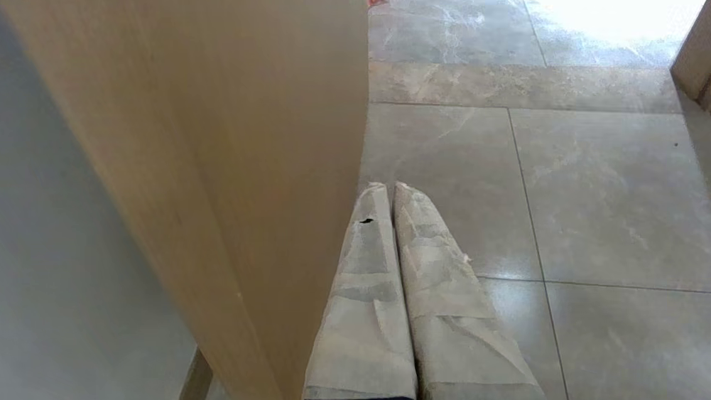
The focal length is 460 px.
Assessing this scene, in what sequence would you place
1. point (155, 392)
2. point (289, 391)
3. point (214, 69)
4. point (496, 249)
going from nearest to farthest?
point (214, 69), point (289, 391), point (155, 392), point (496, 249)

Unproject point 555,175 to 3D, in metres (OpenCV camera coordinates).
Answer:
(0.482, -0.059, 1.129)

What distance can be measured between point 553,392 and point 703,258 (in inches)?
18.44

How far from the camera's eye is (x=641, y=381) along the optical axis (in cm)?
75.7

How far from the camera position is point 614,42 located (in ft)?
5.290

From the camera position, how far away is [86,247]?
1.537 ft

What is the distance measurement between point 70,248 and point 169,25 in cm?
33.4

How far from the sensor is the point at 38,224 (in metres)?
0.402

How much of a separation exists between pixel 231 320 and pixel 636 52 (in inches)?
66.67

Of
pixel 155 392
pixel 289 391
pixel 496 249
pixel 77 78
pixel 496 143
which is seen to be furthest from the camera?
pixel 496 143

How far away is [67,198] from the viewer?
438 millimetres

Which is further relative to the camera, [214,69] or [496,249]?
[496,249]

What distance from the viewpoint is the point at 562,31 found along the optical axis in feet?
5.496

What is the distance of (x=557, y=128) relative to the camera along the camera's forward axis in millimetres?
1267

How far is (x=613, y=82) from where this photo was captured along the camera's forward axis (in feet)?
4.679

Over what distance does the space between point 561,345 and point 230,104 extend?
2.469ft

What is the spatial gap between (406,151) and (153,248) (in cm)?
97.7

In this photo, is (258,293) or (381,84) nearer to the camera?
(258,293)

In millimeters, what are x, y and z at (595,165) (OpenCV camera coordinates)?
(591, -85, 1152)

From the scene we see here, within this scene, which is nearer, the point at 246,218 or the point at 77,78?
the point at 77,78

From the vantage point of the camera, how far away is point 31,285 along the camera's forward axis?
0.396 metres

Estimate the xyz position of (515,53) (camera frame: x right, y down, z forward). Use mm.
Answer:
(531, -486, 1573)

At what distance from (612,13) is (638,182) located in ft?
3.240
